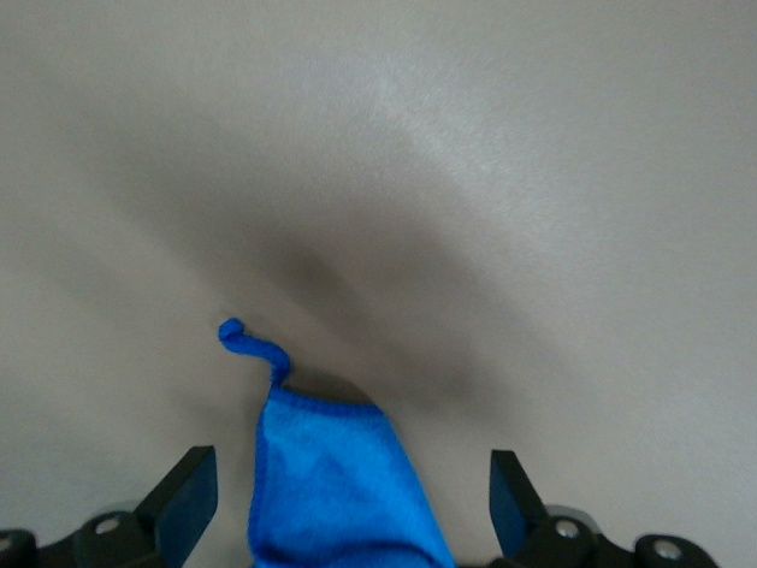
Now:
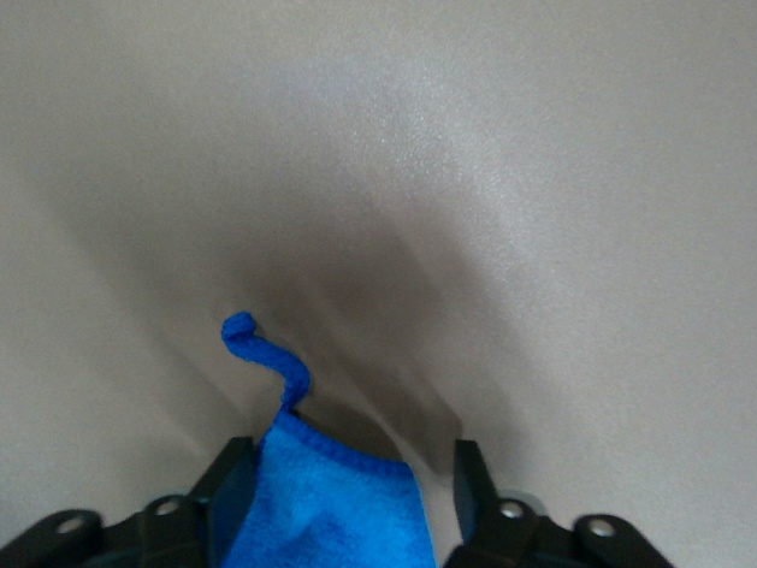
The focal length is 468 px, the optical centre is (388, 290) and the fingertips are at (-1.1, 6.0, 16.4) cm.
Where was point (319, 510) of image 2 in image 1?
[319, 453]
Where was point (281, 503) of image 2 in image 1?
[289, 455]
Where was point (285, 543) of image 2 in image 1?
[301, 482]
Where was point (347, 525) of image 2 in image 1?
[343, 460]
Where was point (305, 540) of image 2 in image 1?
[314, 477]
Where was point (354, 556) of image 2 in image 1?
[353, 482]
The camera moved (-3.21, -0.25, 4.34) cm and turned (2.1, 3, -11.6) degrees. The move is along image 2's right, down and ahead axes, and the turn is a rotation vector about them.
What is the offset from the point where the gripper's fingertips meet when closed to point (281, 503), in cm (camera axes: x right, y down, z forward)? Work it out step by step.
Match in image 1: (289, 455)
Lens distortion: small
Corrected for the turn = (289, 455) rotated by (-2.1, -3, 11.6) degrees = (228, 450)
Disparity in x = 228 − 281 = -53 px
Pixels from centre = 228 − 388 = -160 px
Depth = (focal length × move right − pixels from centre × move ahead) ÷ disparity = (468 × (-3.21) − (-160) × 4.34) ÷ (-53) = (-1502.28 − (-694.4)) ÷ (-53) = -807.88 ÷ (-53) = 15.2 cm
Right of the camera = (x − centre x) × depth ÷ focal length = (281 − 388) × 15.2 ÷ 468 = -3.5 cm
Down from the camera = (y − centre y) × depth ÷ focal length = (503 − 290) × 15.2 ÷ 468 = 6.9 cm
Offset = (right, down, depth) − fingertips = (-3.5, 6.9, 15.2) − (-1.1, 6.0, 16.4) = (-2.4, 0.9, -1.2) cm
Between the fingers? maybe
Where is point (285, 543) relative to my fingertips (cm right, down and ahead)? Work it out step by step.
Match in image 1: (301, 482)
Lens distortion: small
Corrected for the turn = (301, 482) rotated by (-2.1, -3, 11.6) degrees = (234, 480)
Disparity in y = 480 − 543 = -63 px
Pixels from centre = 480 − 290 = 190 px
Depth = (focal length × move down − pixels from centre × move ahead) ÷ disparity = (468 × (-0.25) − 190 × 4.34) ÷ (-63) = (-117 − 824.6) ÷ (-63) = -941.6 ÷ (-63) = 14.9 cm
Right of the camera = (x − centre x) × depth ÷ focal length = (285 − 388) × 14.9 ÷ 468 = -3.3 cm
Down from the camera = (y − centre y) × depth ÷ focal length = (543 − 290) × 14.9 ÷ 468 = 8.1 cm
Offset = (right, down, depth) − fingertips = (-3.3, 8.1, 14.9) − (-1.1, 6.0, 16.4) = (-2.2, 2.1, -1.5) cm
Between the fingers? no
